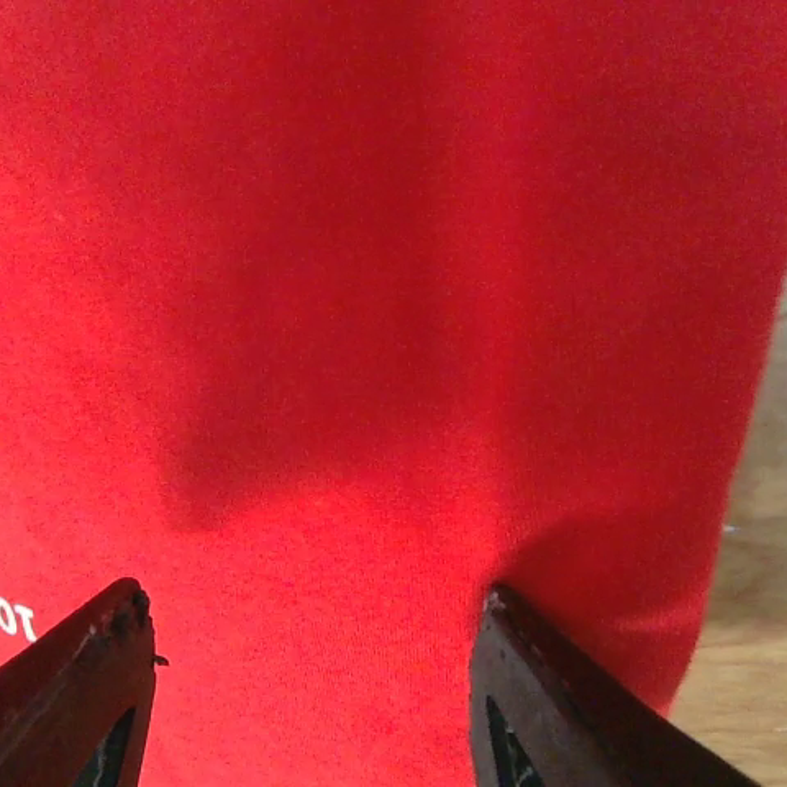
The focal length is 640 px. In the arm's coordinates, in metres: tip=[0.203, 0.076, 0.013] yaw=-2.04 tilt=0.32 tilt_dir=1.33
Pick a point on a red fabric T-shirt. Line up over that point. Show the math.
Red fabric T-shirt: at (277, 443)
Going straight down, the gripper lands at: (323, 593)
Error right in the picture: about -0.005 m
Error up in the picture: about 0.028 m
Picture right, in the arm's axes = (cos(yaw), sin(yaw)) = (cos(-2.04), sin(-2.04)) = (-0.452, -0.892)
Picture up, in the arm's axes = (-sin(yaw), cos(yaw)) = (0.892, -0.452)
Move = error right * picture right + error up * picture up = -0.005 * (-0.452, -0.892) + 0.028 * (0.892, -0.452) = (0.027, -0.008) m
New position = tip + move = (0.203, 0.076) + (0.027, -0.008) = (0.230, 0.068) m
Distance to move = sqrt(0.027^2 + (-0.008)^2) = 0.028 m
Lined up before the move (within 0.02 m)? 0.028 >= 0.02, so no
